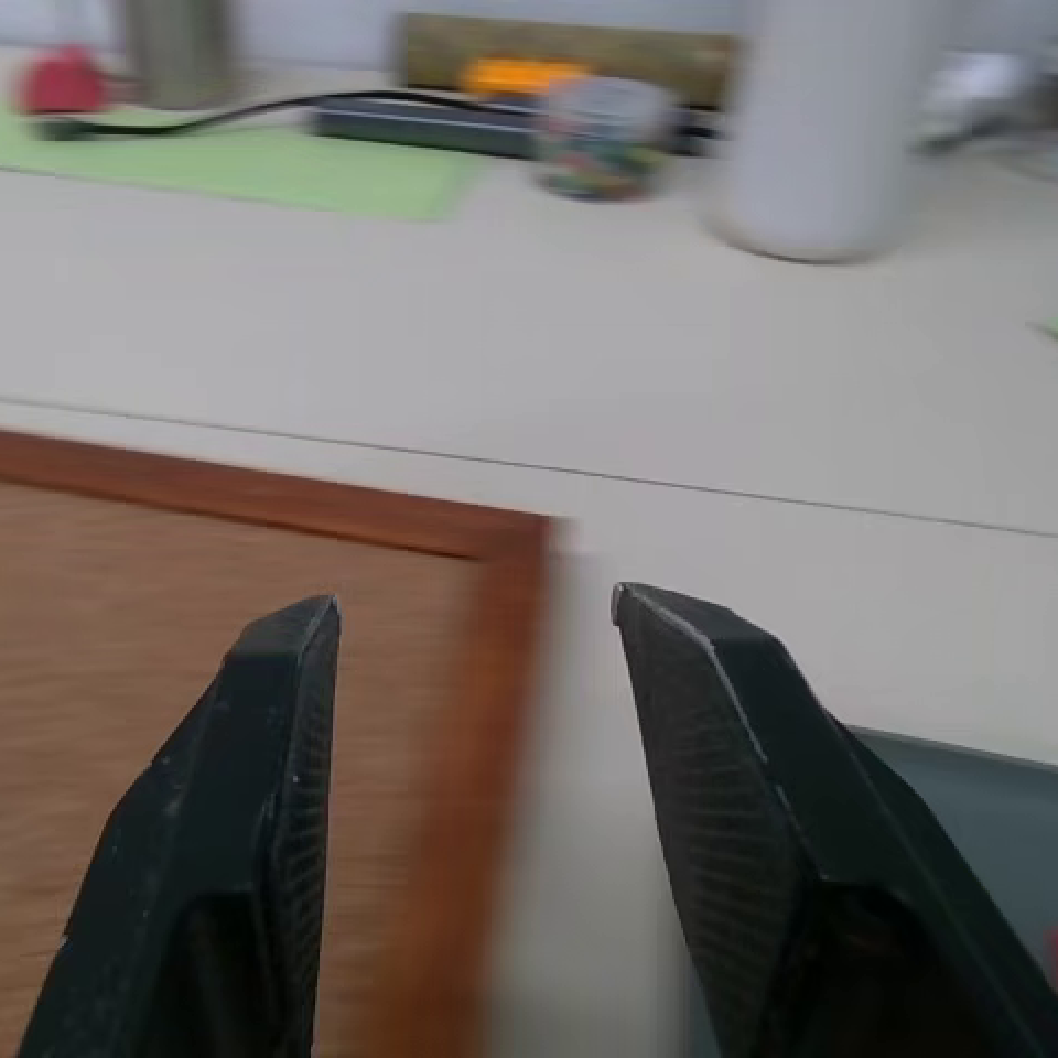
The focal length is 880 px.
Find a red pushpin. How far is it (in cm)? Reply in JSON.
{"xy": [62, 82], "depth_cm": 46.9}
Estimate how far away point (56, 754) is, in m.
0.17
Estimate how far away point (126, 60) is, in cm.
48.7
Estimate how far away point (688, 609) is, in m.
0.09
